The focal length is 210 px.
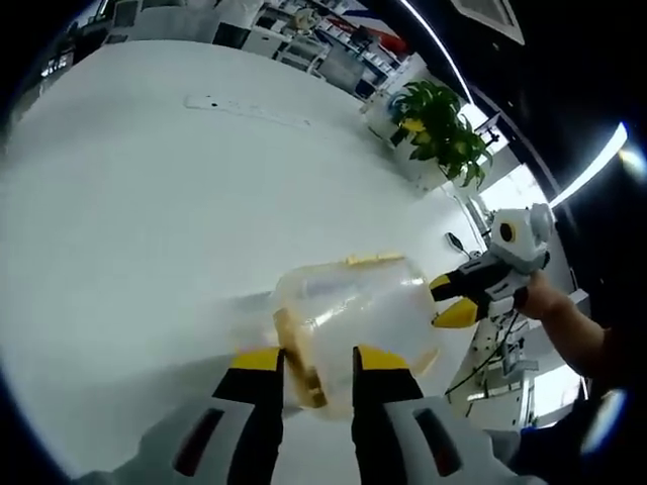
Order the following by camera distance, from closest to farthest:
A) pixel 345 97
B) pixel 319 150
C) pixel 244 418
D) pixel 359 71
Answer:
pixel 244 418
pixel 319 150
pixel 345 97
pixel 359 71

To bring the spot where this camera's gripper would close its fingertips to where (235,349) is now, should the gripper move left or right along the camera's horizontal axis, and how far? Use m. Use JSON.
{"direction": "left", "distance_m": 0.066}

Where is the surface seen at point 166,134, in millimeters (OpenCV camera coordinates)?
(-198, -148, 192)

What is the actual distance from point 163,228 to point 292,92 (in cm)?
52.7

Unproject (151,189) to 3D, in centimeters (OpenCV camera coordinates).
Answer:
(-17.0, -6.0, 15.8)

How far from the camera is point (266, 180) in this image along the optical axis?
0.839 feet

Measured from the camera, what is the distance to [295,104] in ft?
1.412

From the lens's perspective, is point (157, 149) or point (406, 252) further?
point (406, 252)

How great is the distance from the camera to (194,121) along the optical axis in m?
0.228

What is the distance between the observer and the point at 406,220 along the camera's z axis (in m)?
0.447

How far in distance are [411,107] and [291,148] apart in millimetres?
440

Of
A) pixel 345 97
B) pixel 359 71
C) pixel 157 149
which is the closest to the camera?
pixel 157 149

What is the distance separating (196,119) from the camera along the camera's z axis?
0.762 ft

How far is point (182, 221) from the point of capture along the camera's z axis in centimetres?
16.9

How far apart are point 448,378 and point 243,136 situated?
537mm

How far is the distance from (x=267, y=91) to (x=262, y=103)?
88 millimetres

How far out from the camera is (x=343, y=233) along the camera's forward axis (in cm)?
29.3

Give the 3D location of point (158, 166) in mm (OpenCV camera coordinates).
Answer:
(-178, -92, 171)

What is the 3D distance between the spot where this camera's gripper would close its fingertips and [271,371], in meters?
0.045

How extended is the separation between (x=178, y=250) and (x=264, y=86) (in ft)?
1.552

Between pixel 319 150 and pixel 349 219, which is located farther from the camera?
pixel 319 150

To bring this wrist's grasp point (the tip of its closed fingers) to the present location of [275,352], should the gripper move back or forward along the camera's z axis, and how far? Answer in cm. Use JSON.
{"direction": "back", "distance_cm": 2.3}

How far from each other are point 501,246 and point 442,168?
42.4cm

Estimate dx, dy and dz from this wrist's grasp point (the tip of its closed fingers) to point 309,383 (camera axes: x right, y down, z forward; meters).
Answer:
(-0.003, 0.022, -0.024)

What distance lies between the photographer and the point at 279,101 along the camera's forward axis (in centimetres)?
39.5

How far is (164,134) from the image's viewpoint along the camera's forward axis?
190mm

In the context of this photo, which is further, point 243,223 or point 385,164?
point 385,164
